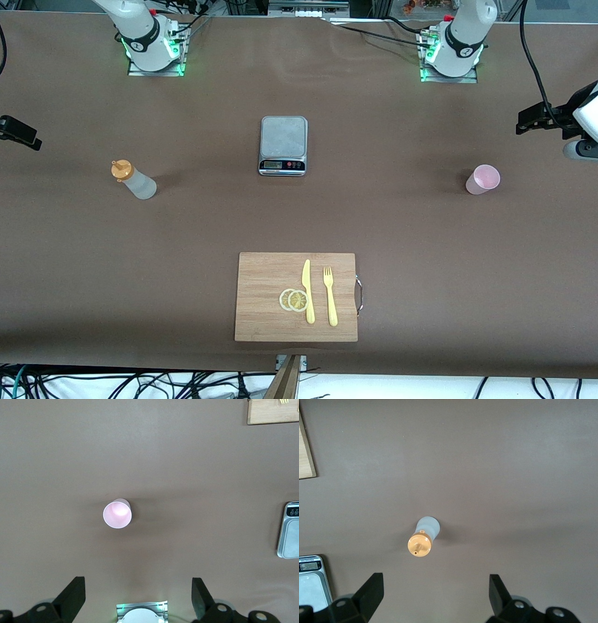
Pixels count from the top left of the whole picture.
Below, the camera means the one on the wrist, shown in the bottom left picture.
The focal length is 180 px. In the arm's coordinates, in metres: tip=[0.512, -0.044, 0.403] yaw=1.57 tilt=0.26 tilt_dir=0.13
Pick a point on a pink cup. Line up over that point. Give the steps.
Pink cup: at (117, 513)
Spot straight below the gripper: (142, 488)
Offset right in the picture ≈ -0.080 m
Offset up in the picture ≈ -0.072 m
Picture right, in the arm's axes = (cos(yaw), sin(yaw)) = (cos(1.57), sin(1.57)) = (0.001, 1.000)
Picture up, in the arm's axes = (-sin(yaw), cos(yaw)) = (-1.000, 0.001)
Move = offset right × picture right + offset up × picture up = -0.080 × (0.001, 1.000) + (-0.072) × (-1.000, 0.001) = (0.072, -0.080) m
Goal = tip + move = (0.512, -0.044) + (0.072, -0.080) = (0.584, -0.124) m
Length of the move = √(0.072² + (-0.080)²) = 0.108 m
Lined up to begin with (within 0.02 m)? 0.108 ≥ 0.02, so no
